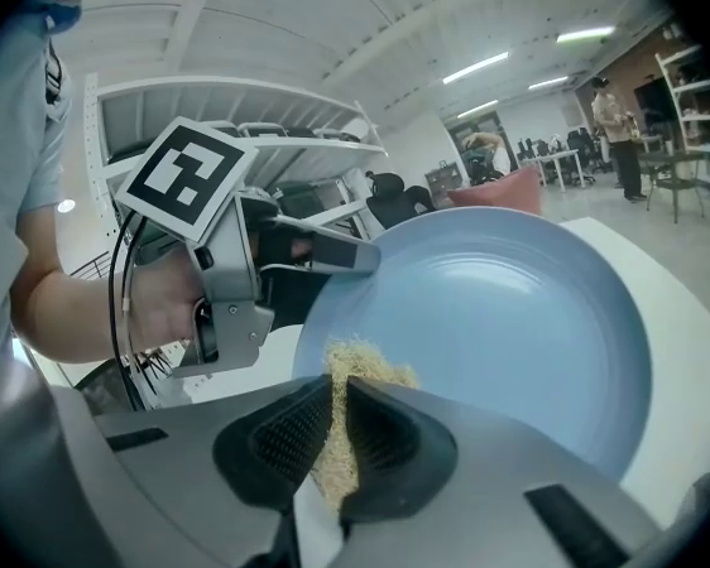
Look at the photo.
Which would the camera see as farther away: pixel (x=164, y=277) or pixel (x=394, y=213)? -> Pixel (x=394, y=213).
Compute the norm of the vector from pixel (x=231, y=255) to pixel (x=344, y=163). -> 172.0 centimeters.
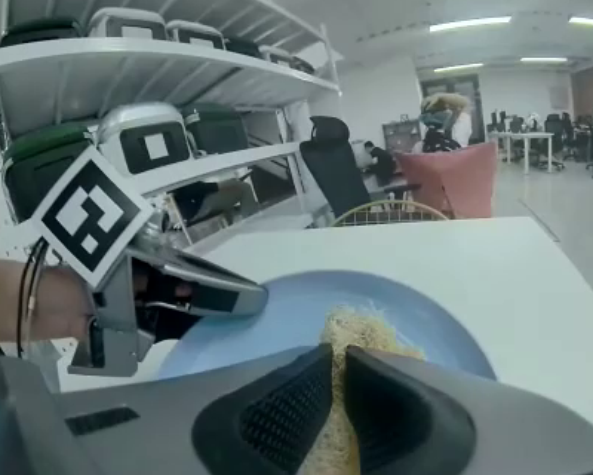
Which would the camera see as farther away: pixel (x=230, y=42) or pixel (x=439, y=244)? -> Pixel (x=230, y=42).
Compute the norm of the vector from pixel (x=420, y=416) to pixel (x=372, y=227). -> 44.2 centimeters.
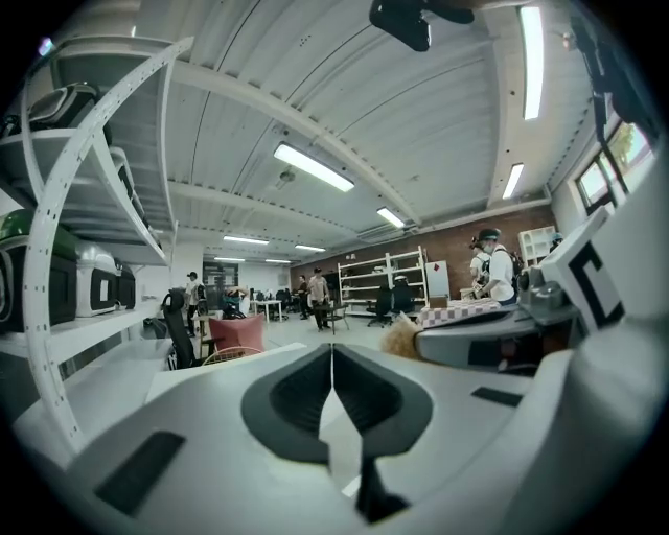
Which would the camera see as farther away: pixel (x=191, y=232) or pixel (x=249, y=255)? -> Pixel (x=249, y=255).
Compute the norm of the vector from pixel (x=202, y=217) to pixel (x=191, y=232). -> 85.8 centimeters.
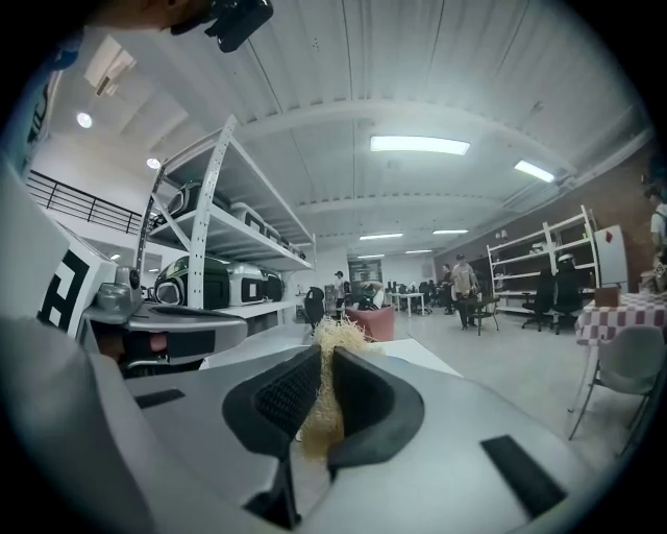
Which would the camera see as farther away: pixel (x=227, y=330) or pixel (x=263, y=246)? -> Pixel (x=263, y=246).
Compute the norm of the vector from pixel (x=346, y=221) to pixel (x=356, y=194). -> 116.7 centimeters.
